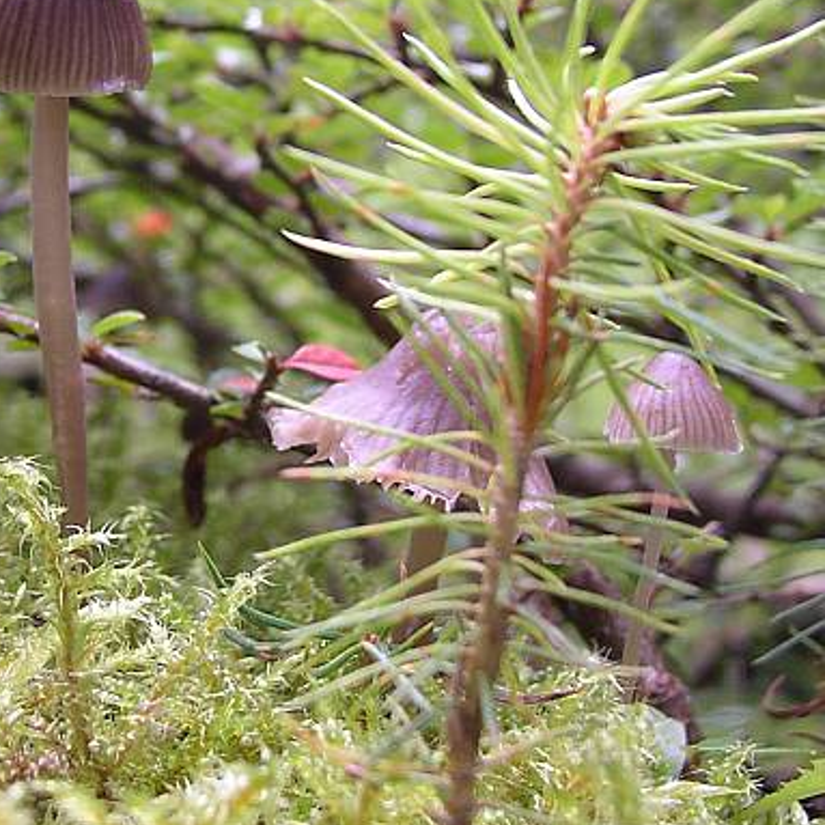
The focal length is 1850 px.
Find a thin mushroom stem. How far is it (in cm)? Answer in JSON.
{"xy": [57, 300], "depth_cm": 17.2}
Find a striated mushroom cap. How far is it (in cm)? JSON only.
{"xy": [403, 414], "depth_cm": 15.2}
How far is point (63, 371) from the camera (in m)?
0.175
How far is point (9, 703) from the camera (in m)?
0.146
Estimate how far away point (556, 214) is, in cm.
13.1
